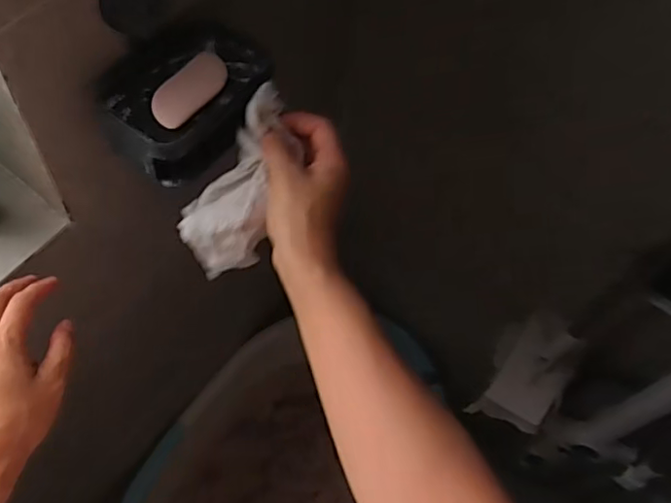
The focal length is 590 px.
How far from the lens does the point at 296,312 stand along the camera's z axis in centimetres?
41.4

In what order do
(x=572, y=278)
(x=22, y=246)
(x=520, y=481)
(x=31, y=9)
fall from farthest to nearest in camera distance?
(x=520, y=481) → (x=572, y=278) → (x=22, y=246) → (x=31, y=9)

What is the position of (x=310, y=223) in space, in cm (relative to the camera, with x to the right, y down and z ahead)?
(-1.9, -1.9, 39.9)

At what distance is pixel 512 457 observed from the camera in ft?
4.099

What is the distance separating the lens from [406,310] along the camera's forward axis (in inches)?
42.30

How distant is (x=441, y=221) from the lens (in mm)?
919

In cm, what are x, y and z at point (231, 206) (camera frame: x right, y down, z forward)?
(-8.1, -3.5, 44.4)

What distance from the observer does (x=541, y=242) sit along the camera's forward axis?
33.51 inches

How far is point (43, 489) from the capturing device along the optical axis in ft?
3.360

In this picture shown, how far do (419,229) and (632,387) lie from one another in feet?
1.198

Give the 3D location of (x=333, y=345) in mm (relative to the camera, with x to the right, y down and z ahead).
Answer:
(-5, 60, 389)

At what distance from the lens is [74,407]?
3.396 feet

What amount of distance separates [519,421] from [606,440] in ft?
0.525

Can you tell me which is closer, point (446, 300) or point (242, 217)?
point (242, 217)

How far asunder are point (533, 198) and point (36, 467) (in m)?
0.939

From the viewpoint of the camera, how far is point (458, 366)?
1.112 metres

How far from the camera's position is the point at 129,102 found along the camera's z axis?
44.5 cm

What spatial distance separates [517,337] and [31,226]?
0.773 m

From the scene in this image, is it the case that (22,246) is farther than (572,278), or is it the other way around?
(572,278)

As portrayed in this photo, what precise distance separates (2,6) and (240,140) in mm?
186

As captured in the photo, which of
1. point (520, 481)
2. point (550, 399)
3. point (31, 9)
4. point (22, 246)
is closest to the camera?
point (31, 9)

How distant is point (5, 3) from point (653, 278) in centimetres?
75.2

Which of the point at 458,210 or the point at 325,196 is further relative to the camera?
the point at 458,210
